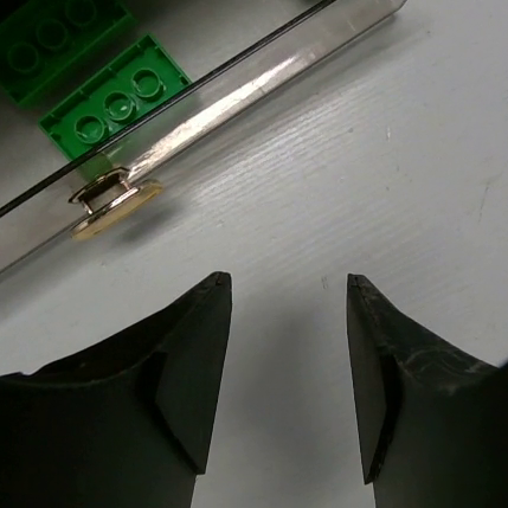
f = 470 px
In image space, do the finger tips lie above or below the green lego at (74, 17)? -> below
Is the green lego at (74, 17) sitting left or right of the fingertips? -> left
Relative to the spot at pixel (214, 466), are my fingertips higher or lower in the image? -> higher
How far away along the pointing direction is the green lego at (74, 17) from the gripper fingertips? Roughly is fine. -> 12 centimeters
